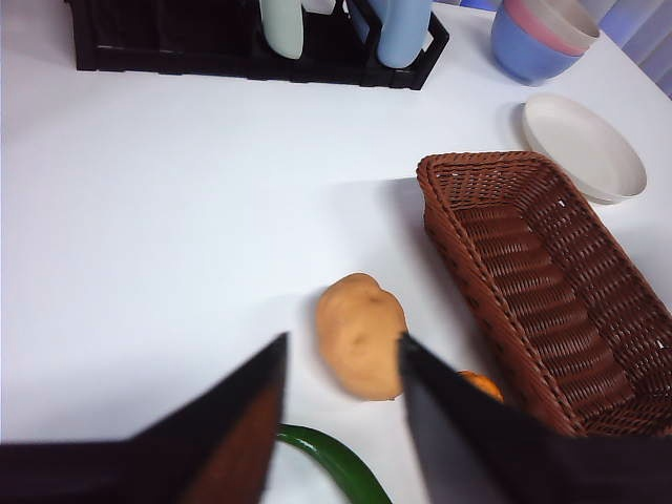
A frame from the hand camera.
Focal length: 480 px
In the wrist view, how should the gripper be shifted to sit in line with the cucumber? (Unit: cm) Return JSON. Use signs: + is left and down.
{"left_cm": 0.5, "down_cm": 16.2}
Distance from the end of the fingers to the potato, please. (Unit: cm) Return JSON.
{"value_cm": 18.5}
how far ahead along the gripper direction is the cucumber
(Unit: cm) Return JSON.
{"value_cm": 12.6}
